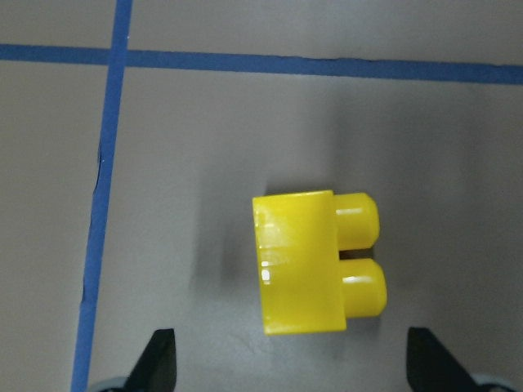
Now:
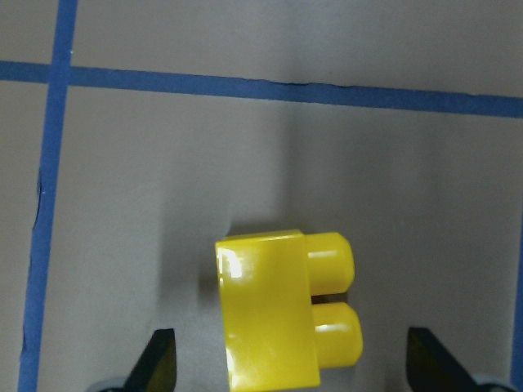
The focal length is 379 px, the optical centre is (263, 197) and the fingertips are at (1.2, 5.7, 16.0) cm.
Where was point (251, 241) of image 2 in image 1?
[284, 196]
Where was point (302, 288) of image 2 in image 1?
[331, 242]
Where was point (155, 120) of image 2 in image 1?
[200, 96]
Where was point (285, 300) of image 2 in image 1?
[314, 252]
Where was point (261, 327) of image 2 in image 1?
[293, 277]
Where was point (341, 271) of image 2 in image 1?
[366, 227]
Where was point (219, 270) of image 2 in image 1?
[255, 224]
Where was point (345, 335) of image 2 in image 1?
[370, 286]
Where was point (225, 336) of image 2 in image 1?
[260, 285]
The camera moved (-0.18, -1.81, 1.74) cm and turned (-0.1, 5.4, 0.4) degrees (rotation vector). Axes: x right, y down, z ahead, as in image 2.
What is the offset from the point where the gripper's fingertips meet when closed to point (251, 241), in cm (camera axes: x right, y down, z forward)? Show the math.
Same point in image 1: (284, 196)
Lens distortion: small
Without the rotation = (284, 196) rotated by (0.1, -5.4, -0.4) degrees = (248, 195)
Shift in y = 195 - 241 = -46 px
Pixels from centre = 195 - 197 = -2 px
Depth = (focal length * move down - pixels from centre * move ahead) / shift = (379 * (-1.81) - (-2) * 1.74) / (-46) = (-685.99 - (-3.48)) / (-46) = -682.51 / (-46) = 14.8 cm
Right of the camera = (x - centre x) * depth / focal length = (251 - 263) * 14.8 / 379 = -0.5 cm
Down from the camera = (y - centre y) * depth / focal length = (241 - 197) * 14.8 / 379 = 1.7 cm
Offset = (right, down, depth) - fingertips = (-0.5, 1.7, 14.8) - (1.2, 5.7, 16.0) = (-1.7, -4.0, -1.2) cm
Between the fingers? no
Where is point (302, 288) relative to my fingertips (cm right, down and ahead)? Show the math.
Same point in image 1: (331, 242)
Lens distortion: small
Without the rotation = (331, 242) rotated by (0.1, -5.4, -0.4) degrees = (295, 240)
Shift in y = 240 - 288 = -48 px
Pixels from centre = 240 - 197 = 43 px
Depth = (focal length * move down - pixels from centre * move ahead) / shift = (379 * (-1.81) - 43 * 1.74) / (-48) = (-685.99 - 74.82) / (-48) = -760.81 / (-48) = 15.9 cm
Right of the camera = (x - centre x) * depth / focal length = (302 - 263) * 15.9 / 379 = 1.6 cm
Down from the camera = (y - centre y) * depth / focal length = (288 - 197) * 15.9 / 379 = 3.8 cm
Offset = (right, down, depth) - fingertips = (1.6, 3.8, 15.9) - (1.2, 5.7, 16.0) = (0.4, -1.9, -0.1) cm
Between the fingers? no
